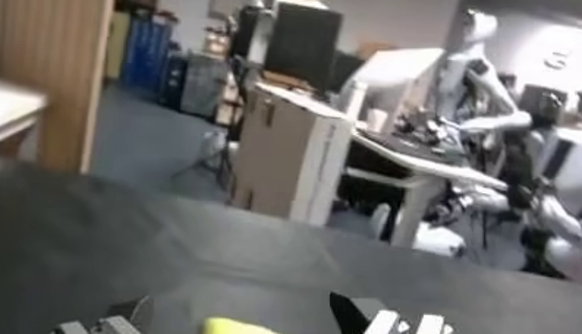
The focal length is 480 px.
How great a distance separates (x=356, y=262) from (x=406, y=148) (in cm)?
119.7

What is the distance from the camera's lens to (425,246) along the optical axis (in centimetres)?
296.5

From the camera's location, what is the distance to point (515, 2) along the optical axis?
265.52 inches

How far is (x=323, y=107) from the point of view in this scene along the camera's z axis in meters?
1.42

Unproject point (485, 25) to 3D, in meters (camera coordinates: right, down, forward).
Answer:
(1.108, -0.811, 2.990)

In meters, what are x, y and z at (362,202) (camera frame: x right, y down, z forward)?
(0.595, 0.310, 4.218)

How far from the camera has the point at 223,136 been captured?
4093 millimetres

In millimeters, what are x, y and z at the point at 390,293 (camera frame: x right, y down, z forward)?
(101, 132, 511)

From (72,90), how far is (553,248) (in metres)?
1.88

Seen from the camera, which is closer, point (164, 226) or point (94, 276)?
point (94, 276)

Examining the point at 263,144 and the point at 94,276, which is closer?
the point at 94,276

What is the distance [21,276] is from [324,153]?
39.40 inches

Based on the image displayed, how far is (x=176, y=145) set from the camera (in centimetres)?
438.7

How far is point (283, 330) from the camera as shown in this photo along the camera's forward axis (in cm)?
37.5

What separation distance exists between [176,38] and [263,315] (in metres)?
7.06

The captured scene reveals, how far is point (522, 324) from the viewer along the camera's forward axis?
1.764 ft

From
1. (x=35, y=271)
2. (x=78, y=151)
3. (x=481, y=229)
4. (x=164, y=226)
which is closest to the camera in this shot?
(x=35, y=271)

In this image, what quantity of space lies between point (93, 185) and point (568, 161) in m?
2.00

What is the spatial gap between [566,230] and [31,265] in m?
1.82

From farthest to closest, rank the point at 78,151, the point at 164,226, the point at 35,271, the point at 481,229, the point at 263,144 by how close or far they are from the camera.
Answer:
the point at 481,229
the point at 263,144
the point at 78,151
the point at 164,226
the point at 35,271

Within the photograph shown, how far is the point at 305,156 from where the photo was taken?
4.174ft

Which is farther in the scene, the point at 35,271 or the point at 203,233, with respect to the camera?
the point at 203,233

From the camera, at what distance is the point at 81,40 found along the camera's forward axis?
101.1cm
